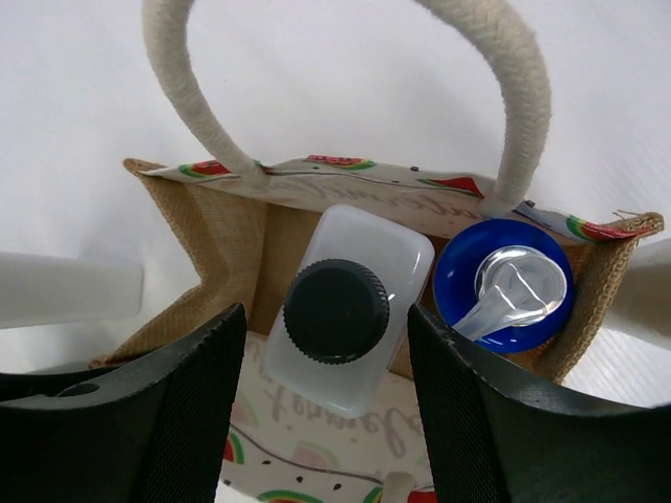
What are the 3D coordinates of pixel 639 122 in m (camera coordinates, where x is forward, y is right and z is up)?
(0.281, 0.210, 0.092)

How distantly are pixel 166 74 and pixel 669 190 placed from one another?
0.316m

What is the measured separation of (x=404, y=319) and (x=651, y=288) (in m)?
0.136

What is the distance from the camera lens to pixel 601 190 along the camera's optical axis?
0.283m

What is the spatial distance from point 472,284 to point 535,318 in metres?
0.045

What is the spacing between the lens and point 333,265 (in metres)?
0.140

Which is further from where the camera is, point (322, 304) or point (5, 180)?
point (5, 180)

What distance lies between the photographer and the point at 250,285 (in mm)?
274

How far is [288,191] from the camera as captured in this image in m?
0.235

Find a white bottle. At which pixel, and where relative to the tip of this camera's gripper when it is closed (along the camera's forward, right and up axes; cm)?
(362,252), offset (0.8, 1.4, 2.1)

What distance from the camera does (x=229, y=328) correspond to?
123 millimetres

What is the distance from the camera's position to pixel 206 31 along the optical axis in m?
0.364

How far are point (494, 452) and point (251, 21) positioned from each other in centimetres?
38.5

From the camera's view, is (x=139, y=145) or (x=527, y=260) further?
(x=139, y=145)

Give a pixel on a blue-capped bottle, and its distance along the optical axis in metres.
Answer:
(467,279), 0.171 metres

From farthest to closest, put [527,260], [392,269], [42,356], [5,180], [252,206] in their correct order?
[5,180] → [42,356] → [252,206] → [392,269] → [527,260]

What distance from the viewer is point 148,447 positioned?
7.0 cm

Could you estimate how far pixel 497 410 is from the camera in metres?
0.069

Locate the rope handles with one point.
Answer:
[179,94]

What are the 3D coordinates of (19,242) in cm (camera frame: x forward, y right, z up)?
(39.0, -30.4, 1.2)
